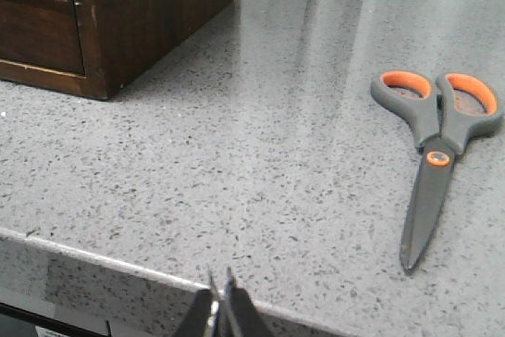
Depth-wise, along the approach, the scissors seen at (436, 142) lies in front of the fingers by 146 millimeters.
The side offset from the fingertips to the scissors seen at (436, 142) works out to 116 millimeters to the right.
